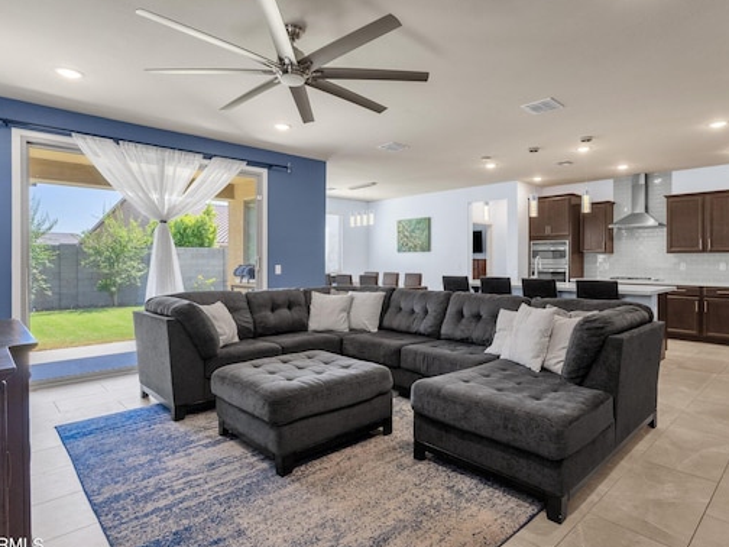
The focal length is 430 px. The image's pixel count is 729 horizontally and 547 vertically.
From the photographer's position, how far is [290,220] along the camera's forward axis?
19.1ft

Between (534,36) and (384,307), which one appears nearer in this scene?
(534,36)

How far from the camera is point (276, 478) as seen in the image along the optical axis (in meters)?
2.46

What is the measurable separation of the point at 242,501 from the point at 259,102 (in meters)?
3.16

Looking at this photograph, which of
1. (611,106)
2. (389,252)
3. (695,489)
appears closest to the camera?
(695,489)

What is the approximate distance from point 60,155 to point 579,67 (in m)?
4.97

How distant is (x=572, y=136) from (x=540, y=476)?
4.04 meters

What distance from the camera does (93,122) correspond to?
445 cm

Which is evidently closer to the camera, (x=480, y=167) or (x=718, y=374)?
(x=718, y=374)

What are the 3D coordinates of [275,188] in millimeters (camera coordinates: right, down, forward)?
(-1144, -1116, 5725)

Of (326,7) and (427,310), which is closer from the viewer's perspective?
(326,7)

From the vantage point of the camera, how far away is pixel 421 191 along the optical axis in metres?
8.71

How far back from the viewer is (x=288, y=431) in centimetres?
248

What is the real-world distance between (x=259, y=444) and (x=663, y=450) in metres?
2.51

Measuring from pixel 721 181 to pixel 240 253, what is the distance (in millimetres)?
7051

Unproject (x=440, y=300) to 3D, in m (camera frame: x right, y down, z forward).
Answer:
(0.75, 0.26, 4.13)

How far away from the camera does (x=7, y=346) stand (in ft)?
5.31

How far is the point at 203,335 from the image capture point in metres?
3.40

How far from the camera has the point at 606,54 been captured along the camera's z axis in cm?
276

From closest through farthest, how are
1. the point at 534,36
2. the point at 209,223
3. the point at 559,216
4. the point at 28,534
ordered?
the point at 28,534, the point at 534,36, the point at 209,223, the point at 559,216

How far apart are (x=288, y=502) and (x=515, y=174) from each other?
615cm

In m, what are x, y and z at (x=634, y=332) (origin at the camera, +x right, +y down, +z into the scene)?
(1.63, 0.35, 2.45)

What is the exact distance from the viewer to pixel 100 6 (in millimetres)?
2503
